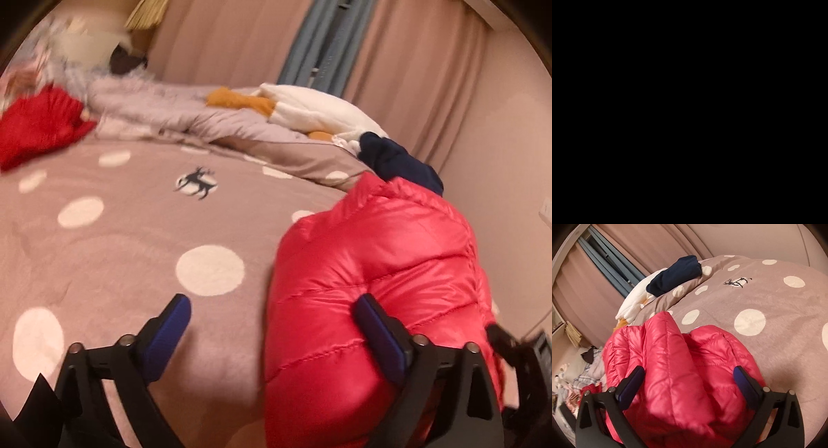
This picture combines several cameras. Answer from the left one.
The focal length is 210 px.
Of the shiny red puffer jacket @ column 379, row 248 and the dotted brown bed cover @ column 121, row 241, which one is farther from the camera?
dotted brown bed cover
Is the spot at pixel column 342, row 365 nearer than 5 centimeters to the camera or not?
no
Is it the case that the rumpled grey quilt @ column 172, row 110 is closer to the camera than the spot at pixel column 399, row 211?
no
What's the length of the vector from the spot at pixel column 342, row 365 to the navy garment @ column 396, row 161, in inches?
21.3
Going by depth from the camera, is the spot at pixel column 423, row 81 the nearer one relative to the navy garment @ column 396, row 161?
no
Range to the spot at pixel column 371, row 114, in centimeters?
91.6
